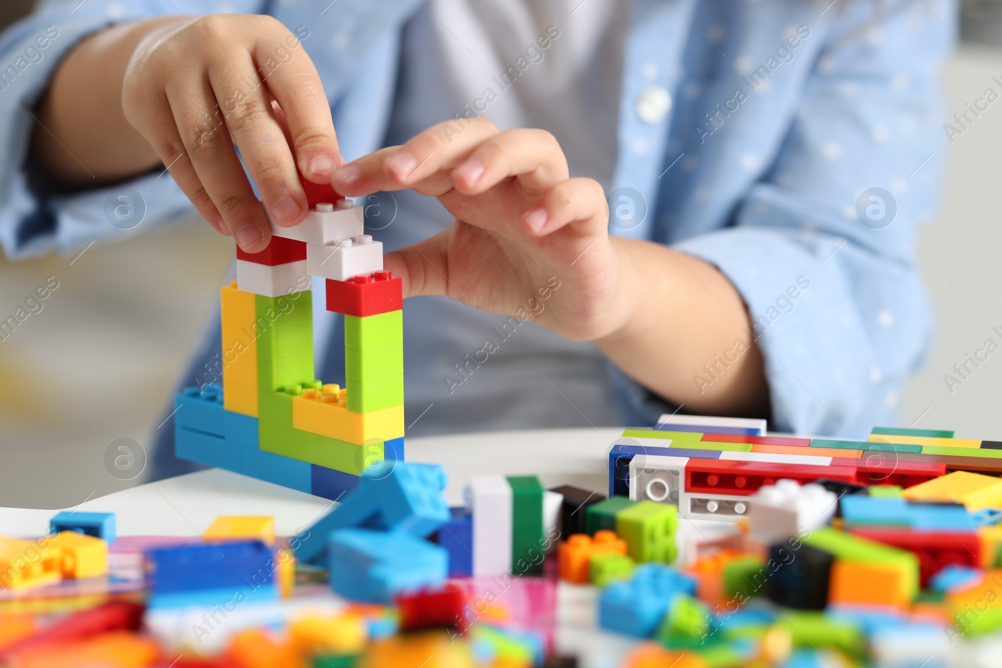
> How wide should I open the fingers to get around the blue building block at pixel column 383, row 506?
15 millimeters
